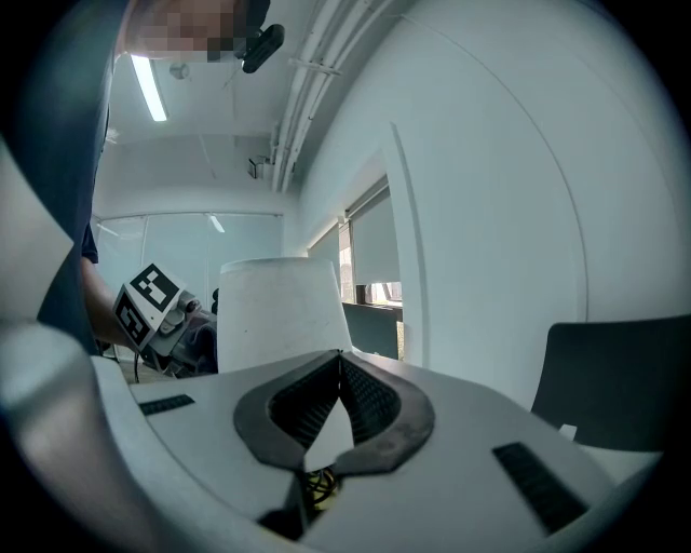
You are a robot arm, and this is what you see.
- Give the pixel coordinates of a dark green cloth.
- I can't see the dark green cloth here.
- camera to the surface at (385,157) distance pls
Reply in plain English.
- It's about 69.3 cm away.
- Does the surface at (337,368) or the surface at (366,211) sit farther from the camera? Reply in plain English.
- I think the surface at (366,211).
